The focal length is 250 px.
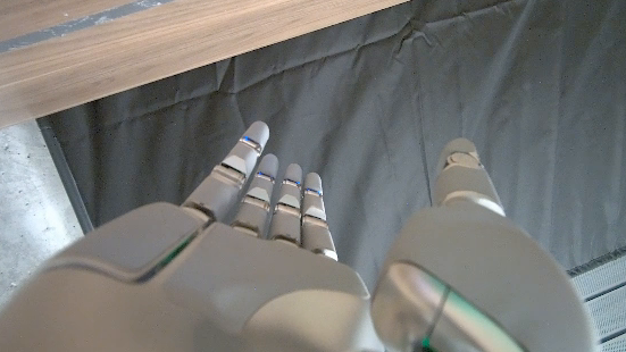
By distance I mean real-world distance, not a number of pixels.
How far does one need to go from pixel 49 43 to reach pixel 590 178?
116.6 centimetres

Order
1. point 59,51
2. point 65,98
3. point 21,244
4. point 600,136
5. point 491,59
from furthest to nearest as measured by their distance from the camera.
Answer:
point 600,136, point 491,59, point 21,244, point 65,98, point 59,51

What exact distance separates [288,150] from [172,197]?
0.263 m

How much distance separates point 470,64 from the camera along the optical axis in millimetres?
587

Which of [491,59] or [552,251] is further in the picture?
[552,251]

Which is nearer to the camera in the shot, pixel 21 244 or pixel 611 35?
pixel 21 244

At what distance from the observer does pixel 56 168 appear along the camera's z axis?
0.519 metres

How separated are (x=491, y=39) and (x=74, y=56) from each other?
2.506 ft

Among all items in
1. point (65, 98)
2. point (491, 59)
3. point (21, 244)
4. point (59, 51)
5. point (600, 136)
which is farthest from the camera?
point (600, 136)

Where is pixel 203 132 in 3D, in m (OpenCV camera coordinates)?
(-0.224, -0.083, 0.523)

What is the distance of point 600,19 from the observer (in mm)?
620

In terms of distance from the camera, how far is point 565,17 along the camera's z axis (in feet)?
1.981

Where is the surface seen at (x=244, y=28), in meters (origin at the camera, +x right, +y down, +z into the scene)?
(-0.101, -0.203, 0.380)

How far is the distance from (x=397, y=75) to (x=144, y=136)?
0.544 metres

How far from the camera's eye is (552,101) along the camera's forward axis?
25.43 inches

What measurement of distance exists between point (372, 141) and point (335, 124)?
9.5cm

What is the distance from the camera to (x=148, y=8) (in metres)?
0.249

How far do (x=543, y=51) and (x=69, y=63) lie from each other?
3.015 feet

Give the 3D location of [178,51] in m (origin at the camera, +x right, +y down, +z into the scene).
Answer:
(-0.201, -0.173, 0.384)

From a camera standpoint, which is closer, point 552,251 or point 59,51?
point 59,51

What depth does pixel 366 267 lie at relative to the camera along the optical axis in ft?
2.148

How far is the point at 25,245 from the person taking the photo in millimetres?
488

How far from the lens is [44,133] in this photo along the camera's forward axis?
19.80 inches
